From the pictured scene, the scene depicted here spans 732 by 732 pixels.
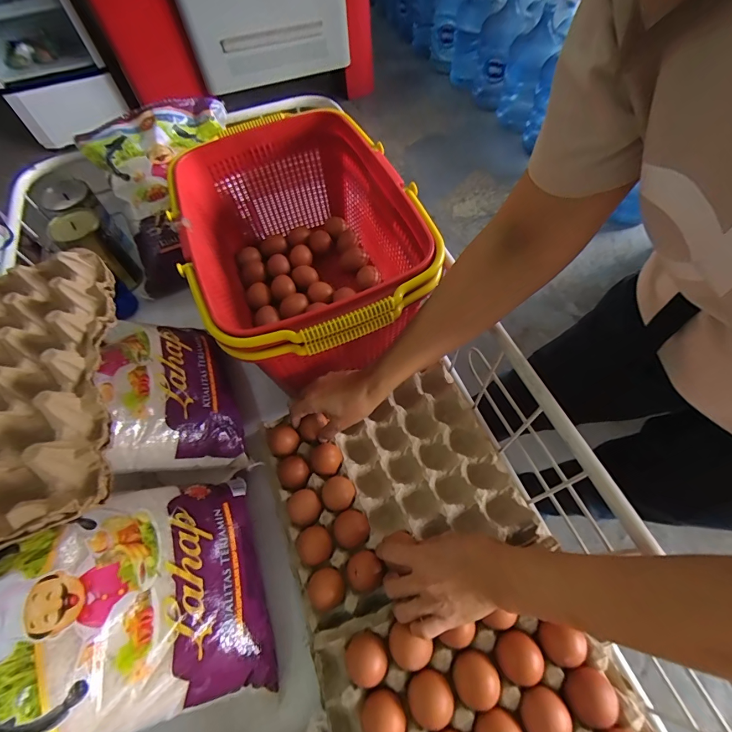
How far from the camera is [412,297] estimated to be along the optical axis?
1.407 ft

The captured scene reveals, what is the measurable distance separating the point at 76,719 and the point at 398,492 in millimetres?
356

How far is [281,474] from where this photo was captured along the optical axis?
0.50 metres

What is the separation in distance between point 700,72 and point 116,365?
1.861 feet

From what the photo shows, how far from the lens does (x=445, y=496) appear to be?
508 millimetres

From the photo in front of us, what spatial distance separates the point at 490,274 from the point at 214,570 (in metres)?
0.42

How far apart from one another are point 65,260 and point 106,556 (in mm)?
325

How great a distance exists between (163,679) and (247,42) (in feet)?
8.29

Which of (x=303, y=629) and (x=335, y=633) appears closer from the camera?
(x=335, y=633)

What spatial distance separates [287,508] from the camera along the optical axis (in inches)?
19.12

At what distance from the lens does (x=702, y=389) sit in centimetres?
35.4

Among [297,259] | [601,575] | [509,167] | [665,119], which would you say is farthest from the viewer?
[509,167]

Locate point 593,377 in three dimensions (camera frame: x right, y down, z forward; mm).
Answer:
(380, 19, 621)

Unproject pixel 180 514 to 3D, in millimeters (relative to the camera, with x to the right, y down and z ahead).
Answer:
(-210, 168, 419)

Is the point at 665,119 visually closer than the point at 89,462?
Yes

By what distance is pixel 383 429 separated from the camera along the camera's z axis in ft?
1.85

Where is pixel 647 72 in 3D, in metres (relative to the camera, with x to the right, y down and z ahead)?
(0.149, -0.155, 0.197)

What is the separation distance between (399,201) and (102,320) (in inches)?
15.03

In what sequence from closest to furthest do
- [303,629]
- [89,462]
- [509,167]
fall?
[89,462]
[303,629]
[509,167]

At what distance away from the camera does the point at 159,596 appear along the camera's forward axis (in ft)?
1.17

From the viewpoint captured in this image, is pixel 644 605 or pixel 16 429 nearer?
pixel 644 605

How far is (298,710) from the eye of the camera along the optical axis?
41.8 centimetres

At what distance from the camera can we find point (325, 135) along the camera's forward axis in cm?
61.7
